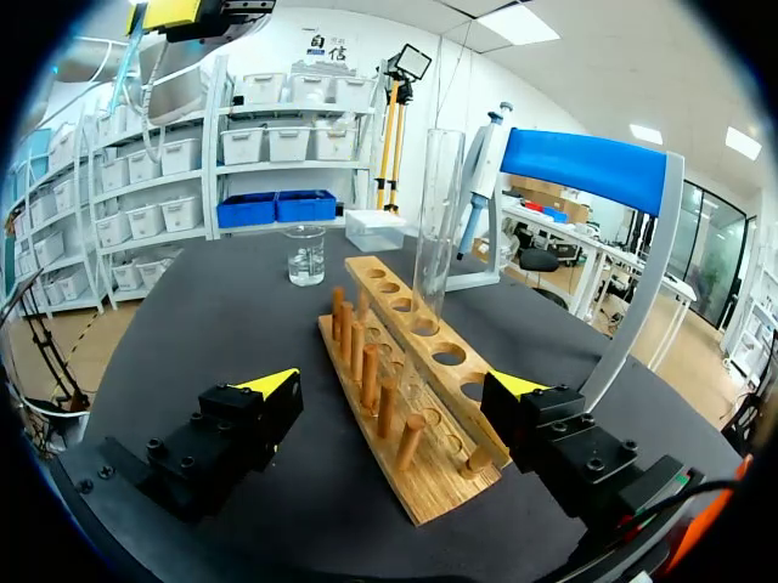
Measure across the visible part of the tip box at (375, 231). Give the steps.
True size ≈ 14.1 cm
Opposite edges: (345, 231), (405, 231)
Size in the image = 405 - 345 = 60 px
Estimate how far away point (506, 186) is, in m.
3.028
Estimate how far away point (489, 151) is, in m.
0.274
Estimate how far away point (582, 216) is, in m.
2.701
